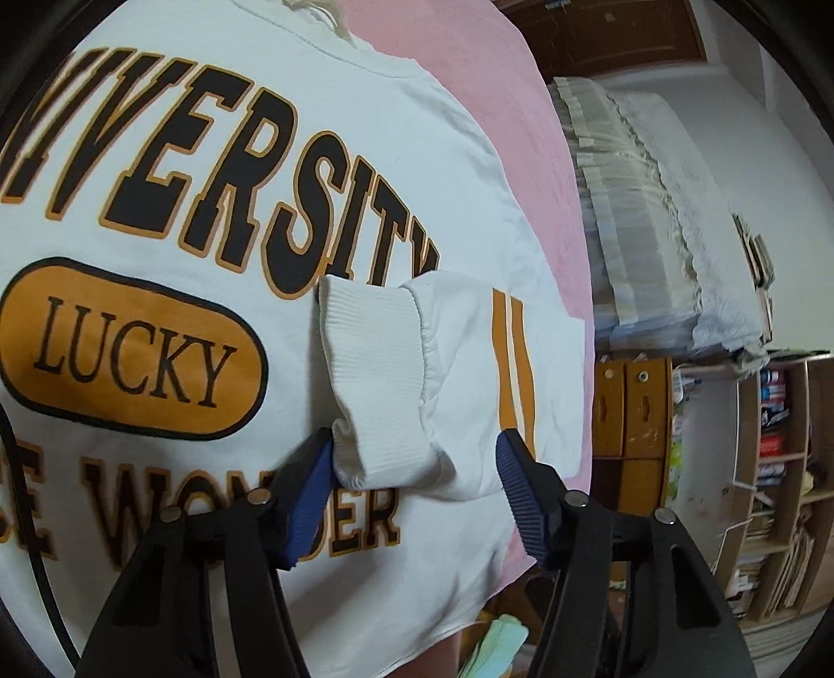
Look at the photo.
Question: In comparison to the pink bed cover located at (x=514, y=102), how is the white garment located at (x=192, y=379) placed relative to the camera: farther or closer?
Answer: Closer.

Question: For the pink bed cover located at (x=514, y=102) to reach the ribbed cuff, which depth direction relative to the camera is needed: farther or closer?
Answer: Closer.

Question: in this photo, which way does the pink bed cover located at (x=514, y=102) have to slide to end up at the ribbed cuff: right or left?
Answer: Left.

